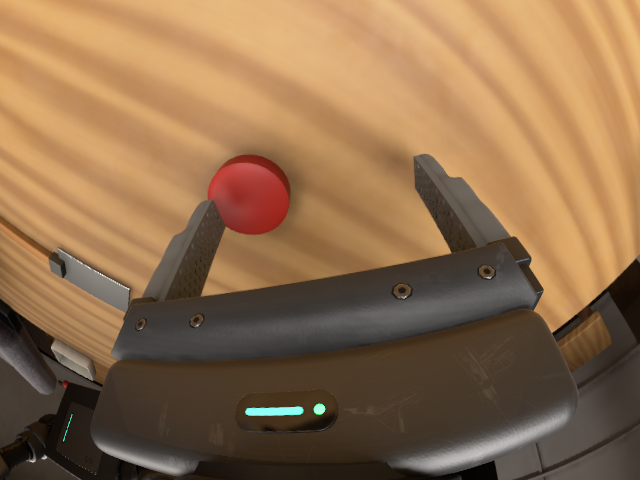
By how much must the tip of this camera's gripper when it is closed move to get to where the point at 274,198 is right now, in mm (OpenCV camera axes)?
(-23, 1, 16)

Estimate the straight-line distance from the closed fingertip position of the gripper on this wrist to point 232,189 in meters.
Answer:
0.05

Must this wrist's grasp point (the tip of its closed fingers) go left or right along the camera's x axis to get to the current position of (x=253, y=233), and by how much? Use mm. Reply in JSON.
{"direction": "left", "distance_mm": 40}

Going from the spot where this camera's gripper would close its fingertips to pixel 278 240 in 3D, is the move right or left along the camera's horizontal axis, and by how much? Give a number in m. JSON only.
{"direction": "left", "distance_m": 0.026}

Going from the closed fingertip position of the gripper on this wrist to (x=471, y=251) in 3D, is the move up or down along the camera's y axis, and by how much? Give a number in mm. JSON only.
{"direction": "down", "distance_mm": 29}

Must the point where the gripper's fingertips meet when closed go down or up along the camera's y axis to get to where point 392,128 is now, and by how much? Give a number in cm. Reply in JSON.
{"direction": "up", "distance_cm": 3.9}

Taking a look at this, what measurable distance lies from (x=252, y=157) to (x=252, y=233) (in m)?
0.05

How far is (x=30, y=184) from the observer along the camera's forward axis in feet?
0.54

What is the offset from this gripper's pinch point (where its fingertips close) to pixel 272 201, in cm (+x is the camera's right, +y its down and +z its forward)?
(-2.5, 0.3, 1.7)

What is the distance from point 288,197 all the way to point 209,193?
49 millimetres

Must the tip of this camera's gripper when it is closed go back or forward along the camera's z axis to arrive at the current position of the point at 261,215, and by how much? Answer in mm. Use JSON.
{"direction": "forward", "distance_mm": 23}

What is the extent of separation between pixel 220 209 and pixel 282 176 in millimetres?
45

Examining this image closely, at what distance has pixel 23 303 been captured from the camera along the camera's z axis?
30.2 cm

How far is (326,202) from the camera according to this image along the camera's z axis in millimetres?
185

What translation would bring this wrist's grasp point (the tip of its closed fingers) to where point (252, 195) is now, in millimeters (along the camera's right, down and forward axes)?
(-36, 0, 14)

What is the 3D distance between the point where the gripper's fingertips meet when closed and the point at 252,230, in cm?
5.4

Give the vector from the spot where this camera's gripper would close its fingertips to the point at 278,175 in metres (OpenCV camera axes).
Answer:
(-0.020, -0.012, 0.012)

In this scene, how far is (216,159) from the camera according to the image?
0.17 meters

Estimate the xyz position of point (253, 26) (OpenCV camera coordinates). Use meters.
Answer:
(-0.035, -0.111, 0.116)

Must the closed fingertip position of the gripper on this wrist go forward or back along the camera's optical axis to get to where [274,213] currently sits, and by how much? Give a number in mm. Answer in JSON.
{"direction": "forward", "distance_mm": 22}
